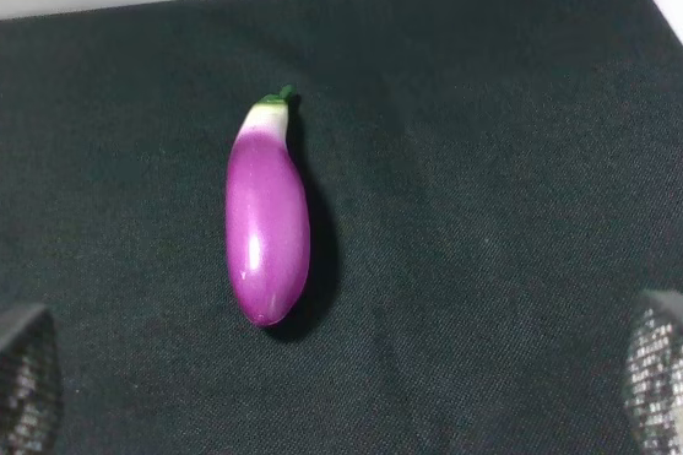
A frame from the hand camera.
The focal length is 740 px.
Which side would I find the eggplant at column 267, row 212 on relative to my fingers, left or right?
Left
After going 0.6 meters forward, am I still short of the eggplant at column 267, row 212? Yes or no?
No
